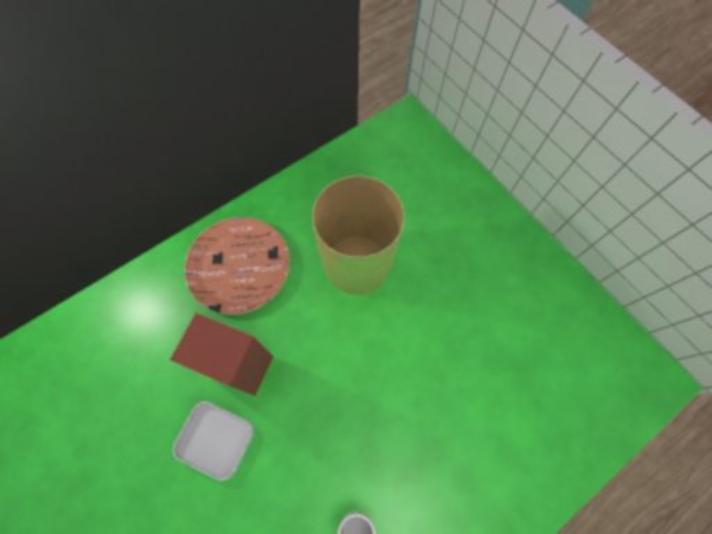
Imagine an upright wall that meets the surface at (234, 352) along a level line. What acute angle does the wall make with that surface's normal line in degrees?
about 1 deg
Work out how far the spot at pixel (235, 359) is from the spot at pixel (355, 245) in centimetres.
about 33.6 centimeters
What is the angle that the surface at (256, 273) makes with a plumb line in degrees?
about 90 deg
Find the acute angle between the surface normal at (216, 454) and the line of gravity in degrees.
about 0 deg
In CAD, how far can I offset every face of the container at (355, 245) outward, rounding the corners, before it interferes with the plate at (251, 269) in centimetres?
about 6.4 centimeters
